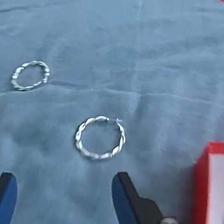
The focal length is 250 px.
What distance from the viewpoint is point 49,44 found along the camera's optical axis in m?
0.269

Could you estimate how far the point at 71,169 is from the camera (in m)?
0.180

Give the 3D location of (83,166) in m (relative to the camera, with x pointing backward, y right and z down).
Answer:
(-0.182, -0.021, 0.041)

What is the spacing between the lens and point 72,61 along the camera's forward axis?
25.0 centimetres

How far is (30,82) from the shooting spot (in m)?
0.235

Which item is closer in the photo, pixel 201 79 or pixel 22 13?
pixel 201 79

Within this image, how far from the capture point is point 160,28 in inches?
11.25

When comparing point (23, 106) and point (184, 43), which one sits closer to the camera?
point (23, 106)

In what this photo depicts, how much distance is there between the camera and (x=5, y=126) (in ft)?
0.669

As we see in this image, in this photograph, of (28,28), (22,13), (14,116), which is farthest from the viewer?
(22,13)

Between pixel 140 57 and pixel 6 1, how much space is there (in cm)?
25.4

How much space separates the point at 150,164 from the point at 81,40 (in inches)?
6.46

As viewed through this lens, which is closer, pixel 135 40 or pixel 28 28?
pixel 135 40

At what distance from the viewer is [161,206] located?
16.2cm

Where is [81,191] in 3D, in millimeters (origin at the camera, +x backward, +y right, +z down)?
(-170, -21, 57)

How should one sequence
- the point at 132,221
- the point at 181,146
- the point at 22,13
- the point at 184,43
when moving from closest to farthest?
the point at 132,221, the point at 181,146, the point at 184,43, the point at 22,13

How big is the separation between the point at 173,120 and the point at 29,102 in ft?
0.427

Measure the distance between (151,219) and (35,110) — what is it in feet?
0.525

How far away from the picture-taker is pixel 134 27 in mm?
287

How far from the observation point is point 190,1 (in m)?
0.330

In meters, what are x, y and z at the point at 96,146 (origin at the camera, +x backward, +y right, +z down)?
(-0.191, -0.012, 0.027)

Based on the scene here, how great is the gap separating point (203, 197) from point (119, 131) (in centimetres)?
8.6

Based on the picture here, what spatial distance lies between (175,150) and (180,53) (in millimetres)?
118
